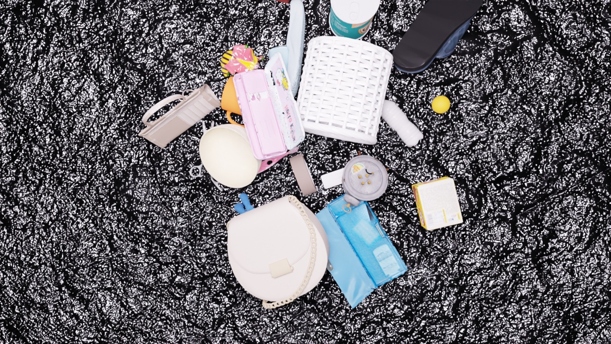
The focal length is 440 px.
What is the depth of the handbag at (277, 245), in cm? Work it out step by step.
Endpoints: (253, 208), (290, 302)
Real size: about 22.3 cm
Size in the image = sqrt((290 - 253)^2 + (302 - 208)^2) = 101 px
Depth = focal length * real size / size in the image = 440 * 22.3 / 101 = 97.1 cm
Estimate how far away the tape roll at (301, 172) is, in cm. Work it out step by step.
Endpoints: (294, 155), (310, 194)
Real size: about 9.5 cm
Size in the image = sqrt((310 - 294)^2 + (194 - 155)^2) = 42 px
Depth = focal length * real size / size in the image = 440 * 9.5 / 42 = 99.5 cm
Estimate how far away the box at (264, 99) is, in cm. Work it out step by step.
Endpoints: (254, 69), (280, 155)
Real size: about 18.6 cm
Size in the image = sqrt((280 - 254)^2 + (155 - 69)^2) = 90 px
Depth = focal length * real size / size in the image = 440 * 18.6 / 90 = 90.9 cm
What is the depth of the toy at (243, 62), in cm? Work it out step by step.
Endpoints: (221, 67), (261, 56)
Real size: about 9.7 cm
Size in the image = sqrt((261 - 221)^2 + (67 - 56)^2) = 41 px
Depth = focal length * real size / size in the image = 440 * 9.7 / 41 = 104.1 cm
